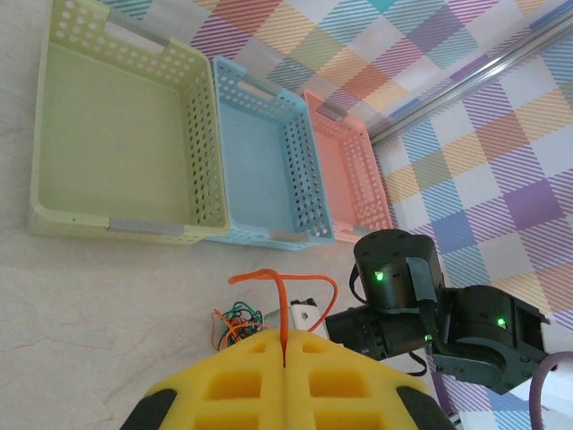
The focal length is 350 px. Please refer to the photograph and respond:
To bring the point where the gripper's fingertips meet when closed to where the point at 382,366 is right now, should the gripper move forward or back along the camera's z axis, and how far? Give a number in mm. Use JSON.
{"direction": "back", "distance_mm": 22}

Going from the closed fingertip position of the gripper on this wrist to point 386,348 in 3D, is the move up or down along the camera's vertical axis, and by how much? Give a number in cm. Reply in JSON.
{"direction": "down", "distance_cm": 9.1}

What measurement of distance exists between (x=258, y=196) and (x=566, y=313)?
0.64 m

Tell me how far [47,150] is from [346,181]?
0.61 metres

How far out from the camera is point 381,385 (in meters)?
0.06

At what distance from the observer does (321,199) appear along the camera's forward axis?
0.60 metres

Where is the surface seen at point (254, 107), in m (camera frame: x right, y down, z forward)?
(-0.050, -0.204, 0.658)

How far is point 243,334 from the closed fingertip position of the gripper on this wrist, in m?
0.40

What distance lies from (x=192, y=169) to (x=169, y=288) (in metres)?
0.17

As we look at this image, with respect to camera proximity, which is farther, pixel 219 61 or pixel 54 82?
pixel 219 61

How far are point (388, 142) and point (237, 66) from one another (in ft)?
1.95

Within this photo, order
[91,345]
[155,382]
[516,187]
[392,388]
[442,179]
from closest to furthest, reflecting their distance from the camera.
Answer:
[392,388] < [91,345] < [155,382] < [516,187] < [442,179]

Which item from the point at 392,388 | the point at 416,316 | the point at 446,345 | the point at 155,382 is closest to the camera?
the point at 392,388

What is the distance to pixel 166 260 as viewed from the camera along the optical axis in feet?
1.49

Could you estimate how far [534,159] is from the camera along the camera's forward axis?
75.5cm

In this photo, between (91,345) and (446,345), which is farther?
(91,345)

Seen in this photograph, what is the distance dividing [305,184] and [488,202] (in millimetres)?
470

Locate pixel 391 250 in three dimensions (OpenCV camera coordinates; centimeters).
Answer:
(9.9, 3.1, 31.7)

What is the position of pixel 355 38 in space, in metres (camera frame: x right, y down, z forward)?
(0.148, -0.355, 0.696)

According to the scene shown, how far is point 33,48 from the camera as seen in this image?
0.44 meters

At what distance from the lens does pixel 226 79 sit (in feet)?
1.92

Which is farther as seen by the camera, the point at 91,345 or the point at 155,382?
the point at 155,382

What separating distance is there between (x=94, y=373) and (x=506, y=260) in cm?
80.4

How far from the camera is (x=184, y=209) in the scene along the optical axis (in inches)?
19.75

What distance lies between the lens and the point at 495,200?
0.80 metres

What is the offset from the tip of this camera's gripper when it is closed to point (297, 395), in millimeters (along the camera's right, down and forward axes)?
(2, -4, -31)

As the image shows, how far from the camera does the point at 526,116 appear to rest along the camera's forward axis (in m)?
0.78
